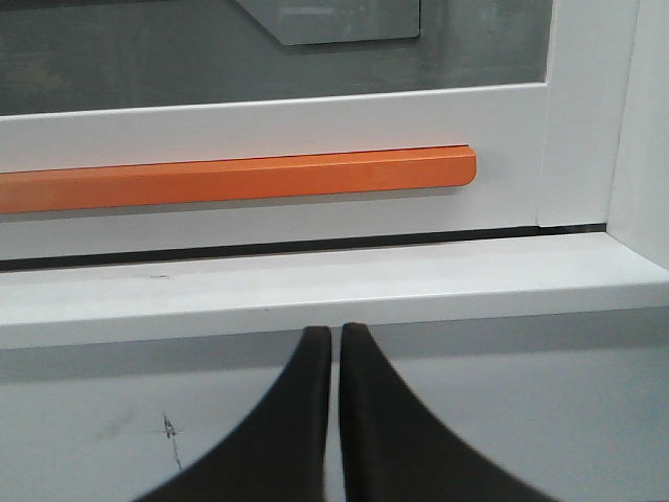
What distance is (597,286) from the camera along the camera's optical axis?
1.110 ft

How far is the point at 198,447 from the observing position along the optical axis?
15.24 inches

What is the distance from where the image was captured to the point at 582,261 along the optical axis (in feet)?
1.18

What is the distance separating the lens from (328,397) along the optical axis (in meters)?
0.11

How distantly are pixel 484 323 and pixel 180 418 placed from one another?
0.23 metres

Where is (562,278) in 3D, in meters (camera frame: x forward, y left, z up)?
(0.345, -0.148, -0.029)

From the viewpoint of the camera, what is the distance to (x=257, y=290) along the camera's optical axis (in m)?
0.34

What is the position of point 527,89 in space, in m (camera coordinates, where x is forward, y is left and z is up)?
(0.345, -0.125, 0.097)

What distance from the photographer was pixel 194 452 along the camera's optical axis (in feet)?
1.27

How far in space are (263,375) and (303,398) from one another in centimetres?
29.4

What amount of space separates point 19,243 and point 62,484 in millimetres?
186

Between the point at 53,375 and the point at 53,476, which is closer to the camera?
the point at 53,375

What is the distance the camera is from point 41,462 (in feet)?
1.25

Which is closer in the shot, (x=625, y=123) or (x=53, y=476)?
(x=625, y=123)

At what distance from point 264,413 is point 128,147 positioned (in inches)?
12.24

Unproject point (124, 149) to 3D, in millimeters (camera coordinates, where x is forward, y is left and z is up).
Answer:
(348, 145, 58)

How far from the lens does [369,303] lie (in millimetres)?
336

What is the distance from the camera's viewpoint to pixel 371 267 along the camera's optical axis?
14.24 inches

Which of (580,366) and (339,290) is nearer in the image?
(339,290)

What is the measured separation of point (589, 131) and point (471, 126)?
81 mm

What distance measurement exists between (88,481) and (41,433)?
5.4 cm
